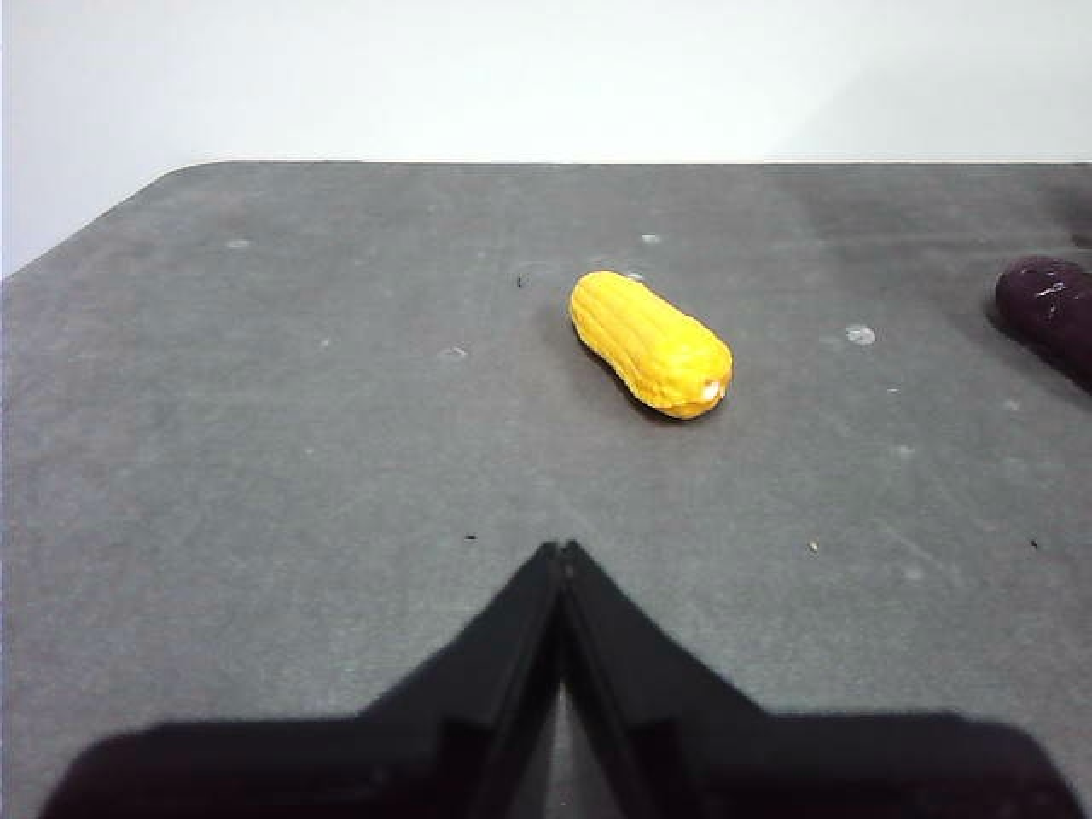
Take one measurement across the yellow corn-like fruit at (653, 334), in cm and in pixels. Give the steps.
True size ≈ 4.9 cm
Endpoints: (621, 382), (673, 305)
Apparent size = √((673 − 621)² + (382 − 305)²) = 93 px
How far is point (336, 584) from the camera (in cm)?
28.7
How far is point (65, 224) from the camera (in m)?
0.779
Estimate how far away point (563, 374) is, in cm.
41.2
